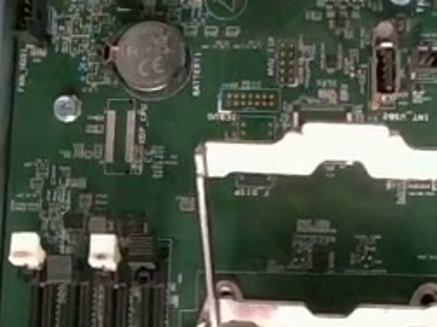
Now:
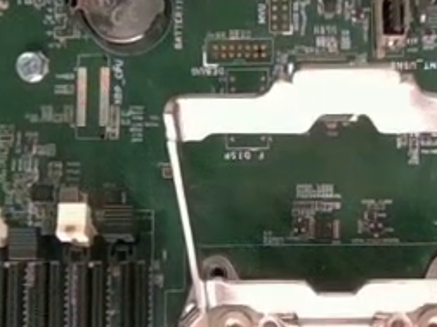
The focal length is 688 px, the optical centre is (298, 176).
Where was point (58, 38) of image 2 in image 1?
[90, 84]
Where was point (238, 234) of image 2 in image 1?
[244, 262]
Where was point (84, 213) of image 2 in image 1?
[112, 243]
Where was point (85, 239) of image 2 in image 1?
[113, 265]
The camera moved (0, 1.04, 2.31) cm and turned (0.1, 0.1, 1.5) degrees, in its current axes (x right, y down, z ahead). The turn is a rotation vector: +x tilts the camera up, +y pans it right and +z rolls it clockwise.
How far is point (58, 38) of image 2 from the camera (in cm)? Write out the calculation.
In image 1: (90, 84)
Lens distortion: small
Without the rotation = (90, 84) rotated by (-0.1, -0.1, -1.5) degrees = (86, 91)
Shift in y = 91 - 38 = 53 px
Pixels from centre = 91 - 176 = -85 px
Depth = (focal length * move down - pixels from centre * move ahead) / shift = (688 * 1.04 - (-85) * 2.31) / 53 = (715.52 - (-196.35)) / 53 = 911.87 / 53 = 17.2 cm
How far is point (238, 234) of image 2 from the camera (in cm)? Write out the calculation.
In image 1: (244, 262)
Lens distortion: small
Without the rotation = (244, 262) rotated by (-0.1, -0.1, -1.5) degrees = (245, 265)
Shift in y = 265 - 234 = 31 px
Pixels from centre = 265 - 176 = 89 px
Depth = (focal length * move down - pixels from centre * move ahead) / shift = (688 * 1.04 - 89 * 2.31) / 31 = (715.52 - 205.59) / 31 = 509.93 / 31 = 16.4 cm
